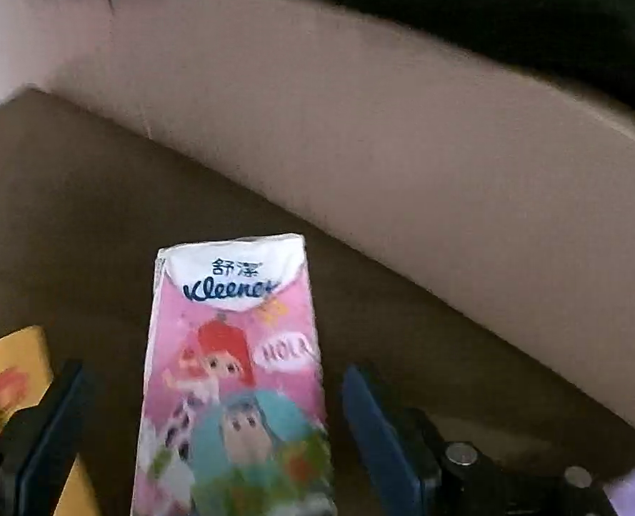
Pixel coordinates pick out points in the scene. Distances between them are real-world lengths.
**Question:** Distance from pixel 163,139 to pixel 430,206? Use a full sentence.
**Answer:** The vector from pixel 430,206 to pixel 163,139 has a length of 0.154 metres.

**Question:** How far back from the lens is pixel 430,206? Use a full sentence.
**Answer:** The distance from the camera to pixel 430,206 is 0.144 metres.

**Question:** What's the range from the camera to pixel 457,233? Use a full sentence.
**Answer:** The distance between the camera and pixel 457,233 comes out to 0.143 metres.

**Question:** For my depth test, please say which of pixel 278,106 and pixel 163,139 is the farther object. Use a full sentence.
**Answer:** From the camera's viewpoint, the farther of pixel 278,106 and pixel 163,139 is pixel 163,139.

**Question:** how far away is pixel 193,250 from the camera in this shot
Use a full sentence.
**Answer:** Along the camera's viewing axis, pixel 193,250 is 0.147 metres out.

